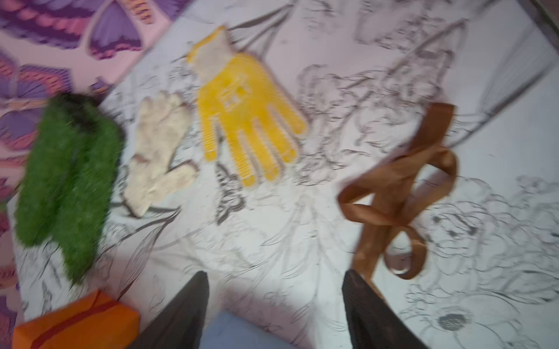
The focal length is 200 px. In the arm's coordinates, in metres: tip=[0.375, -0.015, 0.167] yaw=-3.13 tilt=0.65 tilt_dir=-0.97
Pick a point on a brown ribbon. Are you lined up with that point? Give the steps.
Brown ribbon: at (394, 207)
Spot straight below the gripper: (326, 224)
Error right in the image ≈ 0.073 m
Error up in the image ≈ 0.022 m
Image right, in the arm's axes = (cos(yaw), sin(yaw)) = (cos(-3.13), sin(-3.13)) = (-1.000, -0.012)
Image up, in the arm's axes = (-sin(yaw), cos(yaw)) = (0.012, -1.000)
Move = error right · image right + error up · image up = 0.073 · (-1.000, -0.012) + 0.022 · (0.012, -1.000) = (-0.073, -0.023) m
New position = tip + move = (0.375, -0.015) + (-0.073, -0.023) = (0.302, -0.038) m
Distance to move = √((-0.073)² + (-0.023)²) = 0.077 m
Lined up (within 0.02 m)? 0.077 ≥ 0.02, so no
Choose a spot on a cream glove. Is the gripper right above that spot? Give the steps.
Cream glove: at (166, 118)
Spot straight below the gripper: (326, 224)
Error right in the image ≈ -0.257 m
Error up in the image ≈ 0.147 m
Image right, in the arm's axes = (cos(yaw), sin(yaw)) = (cos(-3.13), sin(-3.13)) = (-1.000, -0.012)
Image up, in the arm's axes = (-sin(yaw), cos(yaw)) = (0.012, -1.000)
Move = error right · image right + error up · image up = -0.257 · (-1.000, -0.012) + 0.147 · (0.012, -1.000) = (0.259, -0.144) m
New position = tip + move = (0.375, -0.015) + (0.259, -0.144) = (0.634, -0.159) m
Distance to move = √(0.259² + (-0.144)²) = 0.296 m
Lined up (within 0.02 m)? 0.296 ≥ 0.02, so no
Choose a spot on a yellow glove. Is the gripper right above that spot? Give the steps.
Yellow glove: at (241, 101)
Spot straight below the gripper: (326, 224)
Error right in the image ≈ -0.114 m
Error up in the image ≈ 0.155 m
Image right, in the arm's axes = (cos(yaw), sin(yaw)) = (cos(-3.13), sin(-3.13)) = (-1.000, -0.012)
Image up, in the arm's axes = (-sin(yaw), cos(yaw)) = (0.012, -1.000)
Move = error right · image right + error up · image up = -0.114 · (-1.000, -0.012) + 0.155 · (0.012, -1.000) = (0.116, -0.154) m
New position = tip + move = (0.375, -0.015) + (0.116, -0.154) = (0.491, -0.169) m
Distance to move = √(0.116² + (-0.154)²) = 0.193 m
Lined up (within 0.02 m)? 0.193 ≥ 0.02, so no
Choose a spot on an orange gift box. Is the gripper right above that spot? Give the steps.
Orange gift box: at (96, 322)
Spot straight below the gripper: (326, 224)
Error right in the image ≈ -0.370 m
Error up in the image ≈ -0.174 m
Image right, in the arm's axes = (cos(yaw), sin(yaw)) = (cos(-3.13), sin(-3.13)) = (-1.000, -0.012)
Image up, in the arm's axes = (-sin(yaw), cos(yaw)) = (0.012, -1.000)
Move = error right · image right + error up · image up = -0.370 · (-1.000, -0.012) + (-0.174) · (0.012, -1.000) = (0.368, 0.178) m
New position = tip + move = (0.375, -0.015) + (0.368, 0.178) = (0.743, 0.163) m
Distance to move = √(0.368² + 0.178²) = 0.409 m
Lined up (within 0.02 m)? 0.409 ≥ 0.02, so no
